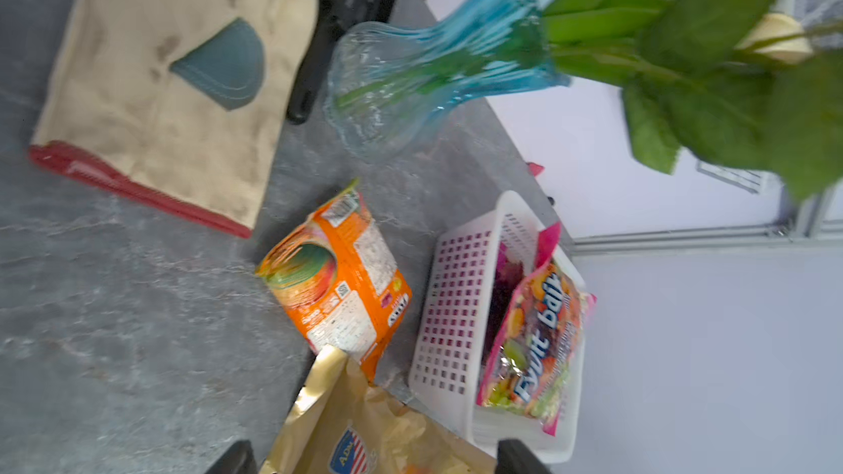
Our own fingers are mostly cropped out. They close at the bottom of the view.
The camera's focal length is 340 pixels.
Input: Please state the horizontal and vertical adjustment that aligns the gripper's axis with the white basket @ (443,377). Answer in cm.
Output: It's 7.5 cm to the right and 17.3 cm down.
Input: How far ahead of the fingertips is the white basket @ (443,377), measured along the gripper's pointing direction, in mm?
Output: 207 mm ahead.
